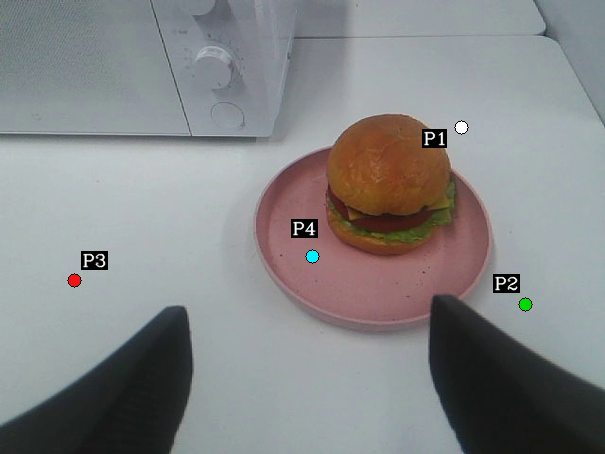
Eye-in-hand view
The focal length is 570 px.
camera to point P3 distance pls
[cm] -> 37.8 centimeters
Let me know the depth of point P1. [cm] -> 48.2 centimeters
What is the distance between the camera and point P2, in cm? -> 35.4 centimeters
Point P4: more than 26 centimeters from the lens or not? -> yep
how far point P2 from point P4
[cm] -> 13.7 centimeters
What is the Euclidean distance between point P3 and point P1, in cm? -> 32.7 centimeters
